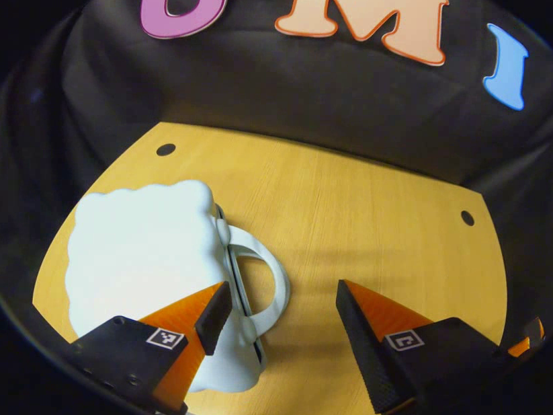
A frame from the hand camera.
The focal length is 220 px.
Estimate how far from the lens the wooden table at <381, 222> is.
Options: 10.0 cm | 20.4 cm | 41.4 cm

41.4 cm

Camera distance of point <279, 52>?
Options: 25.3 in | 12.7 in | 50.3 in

12.7 in

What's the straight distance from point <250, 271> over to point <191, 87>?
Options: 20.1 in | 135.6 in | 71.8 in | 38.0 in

20.1 in

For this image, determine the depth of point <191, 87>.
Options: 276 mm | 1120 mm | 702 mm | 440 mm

440 mm

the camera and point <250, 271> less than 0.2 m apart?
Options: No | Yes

No

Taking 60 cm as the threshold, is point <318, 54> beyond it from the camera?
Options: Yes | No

No

